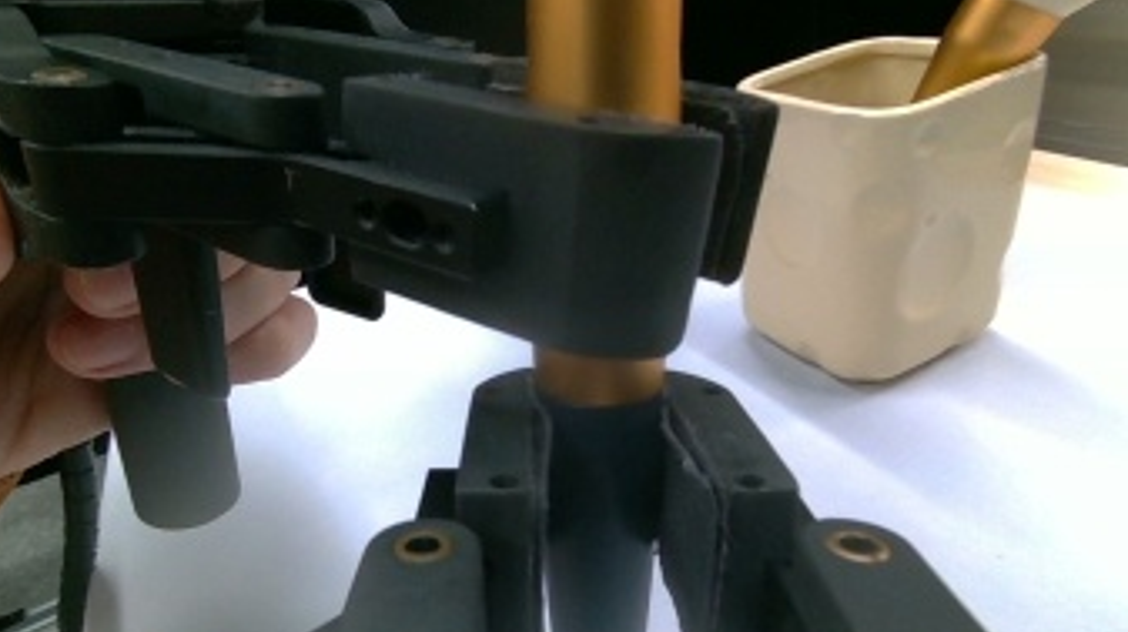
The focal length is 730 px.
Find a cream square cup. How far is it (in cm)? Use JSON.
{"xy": [895, 178], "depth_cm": 23.2}
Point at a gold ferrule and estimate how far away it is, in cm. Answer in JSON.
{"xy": [999, 31], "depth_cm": 23.2}
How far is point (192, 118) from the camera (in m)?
0.083
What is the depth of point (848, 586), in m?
0.062
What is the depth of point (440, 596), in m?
0.061
